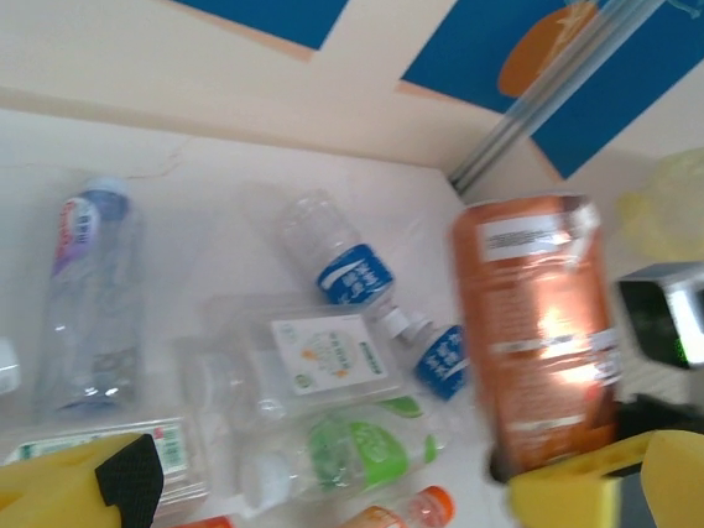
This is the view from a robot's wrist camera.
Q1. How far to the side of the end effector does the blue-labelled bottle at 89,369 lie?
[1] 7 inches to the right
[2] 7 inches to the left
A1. 2

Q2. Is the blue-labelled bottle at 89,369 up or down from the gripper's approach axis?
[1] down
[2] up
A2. 1

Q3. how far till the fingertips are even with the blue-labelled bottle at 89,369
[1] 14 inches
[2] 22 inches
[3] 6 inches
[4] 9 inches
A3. 3

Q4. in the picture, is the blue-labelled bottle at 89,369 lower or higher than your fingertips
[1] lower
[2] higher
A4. 2

